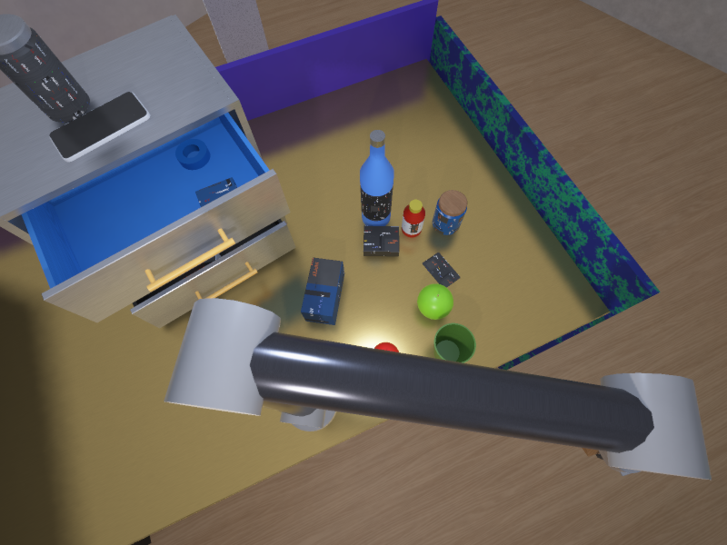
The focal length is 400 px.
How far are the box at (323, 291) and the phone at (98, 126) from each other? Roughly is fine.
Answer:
Around 0.50 metres.
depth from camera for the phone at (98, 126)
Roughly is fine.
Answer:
Looks like 0.63 metres.
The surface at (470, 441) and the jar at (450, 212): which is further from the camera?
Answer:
I think the surface at (470, 441).
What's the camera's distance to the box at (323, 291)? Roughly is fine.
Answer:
I'd estimate 0.89 metres.
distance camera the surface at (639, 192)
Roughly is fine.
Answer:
Maybe 2.15 metres.
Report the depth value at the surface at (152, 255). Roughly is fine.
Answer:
Estimated at 0.60 metres.
